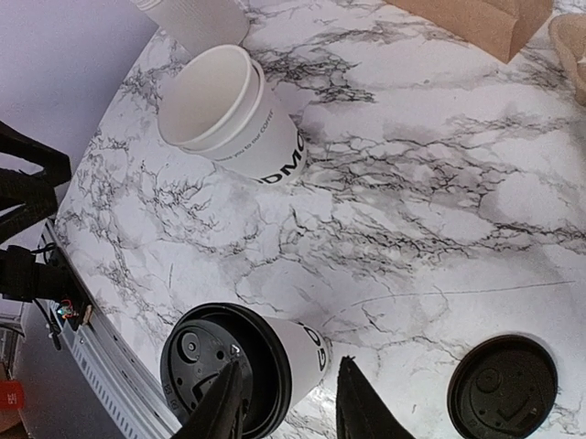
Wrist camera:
| the lidless white cup at (234, 123) vert. offset from the tool axis, wrist cam (inches) | up 2 |
| Image vertical correction to aim the jaws at the round black plastic lid at (504, 386) | down |
| the brown paper bag at (499, 26) lateral position vs fingertips (inches) | right 8 |
| end effector lateral offset to the round black plastic lid at (504, 386) (inches) | right 6 |
| the lidless white cup at (234, 123) side relative to gripper (left/right) | left |
